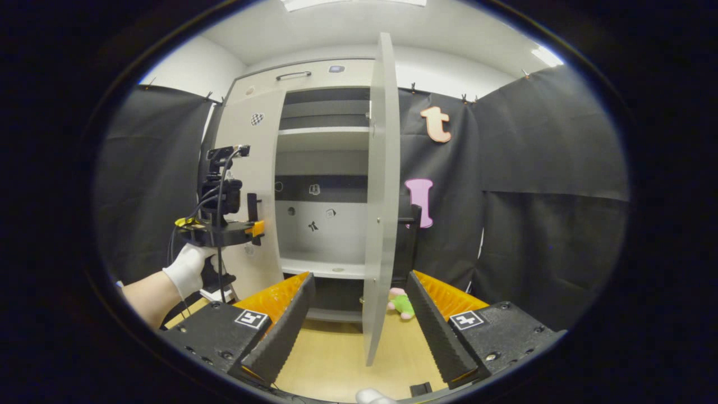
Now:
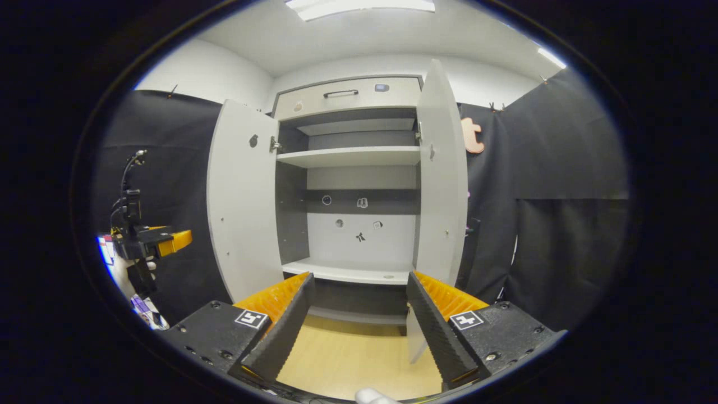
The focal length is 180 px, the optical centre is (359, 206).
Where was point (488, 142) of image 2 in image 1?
[456, 132]
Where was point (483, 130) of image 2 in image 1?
[452, 120]
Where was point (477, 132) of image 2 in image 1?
[444, 122]
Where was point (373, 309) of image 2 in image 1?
[327, 303]
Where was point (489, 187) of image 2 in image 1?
[454, 177]
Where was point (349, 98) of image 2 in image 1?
[301, 80]
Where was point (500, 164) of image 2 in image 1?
[467, 155]
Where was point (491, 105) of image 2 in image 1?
[463, 97]
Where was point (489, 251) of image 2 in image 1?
[454, 243]
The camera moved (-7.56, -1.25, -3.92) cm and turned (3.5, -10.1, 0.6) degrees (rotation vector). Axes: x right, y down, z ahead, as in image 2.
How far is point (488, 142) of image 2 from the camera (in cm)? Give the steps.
Match in image 1: (456, 132)
Lens distortion: too large to triangulate
Depth ≈ 88.6 cm
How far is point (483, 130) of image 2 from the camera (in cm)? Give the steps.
Match in image 1: (452, 120)
Lens distortion: too large to triangulate
Depth ≈ 89.7 cm
